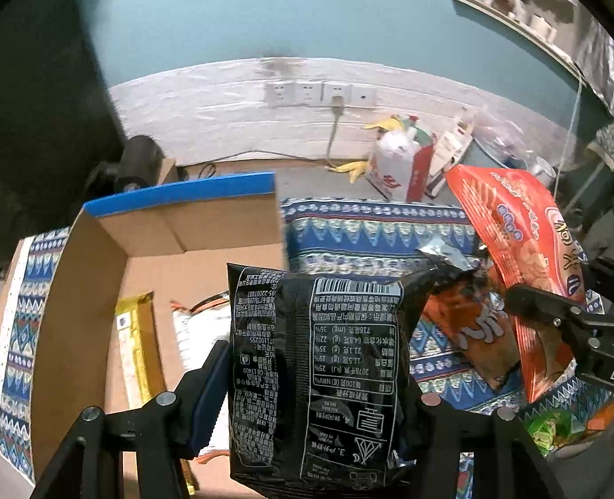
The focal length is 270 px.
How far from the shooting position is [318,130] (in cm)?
86.3

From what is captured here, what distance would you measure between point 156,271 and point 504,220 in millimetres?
356

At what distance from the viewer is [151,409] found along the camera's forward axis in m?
0.060

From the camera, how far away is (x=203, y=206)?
26.1 cm

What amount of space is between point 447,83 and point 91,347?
1.072 m

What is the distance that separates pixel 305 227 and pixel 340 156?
0.719 metres

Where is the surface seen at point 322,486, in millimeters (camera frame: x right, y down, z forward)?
(6, 79, 66)

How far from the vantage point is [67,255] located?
20.0 cm

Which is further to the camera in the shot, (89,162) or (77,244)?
(89,162)

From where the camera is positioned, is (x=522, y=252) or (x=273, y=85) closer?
(x=522, y=252)

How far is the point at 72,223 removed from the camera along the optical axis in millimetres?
531

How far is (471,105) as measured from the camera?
73.5 cm

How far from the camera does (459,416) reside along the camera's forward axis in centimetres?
6.0

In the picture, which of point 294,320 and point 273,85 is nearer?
point 294,320

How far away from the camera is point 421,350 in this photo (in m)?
0.276

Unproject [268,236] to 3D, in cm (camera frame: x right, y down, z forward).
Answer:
(-4.4, -1.5, 31.6)

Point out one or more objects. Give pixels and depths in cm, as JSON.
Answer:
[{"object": "orange packet", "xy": [476, 335], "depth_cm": 24.7}, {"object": "gold packet", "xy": [134, 344], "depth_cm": 22.4}, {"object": "open cardboard box", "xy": [76, 309], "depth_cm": 20.2}, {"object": "black snack packet", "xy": [321, 322], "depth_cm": 8.3}, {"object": "white packet", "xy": [196, 330], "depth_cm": 20.6}]

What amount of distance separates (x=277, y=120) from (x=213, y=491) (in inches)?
36.20
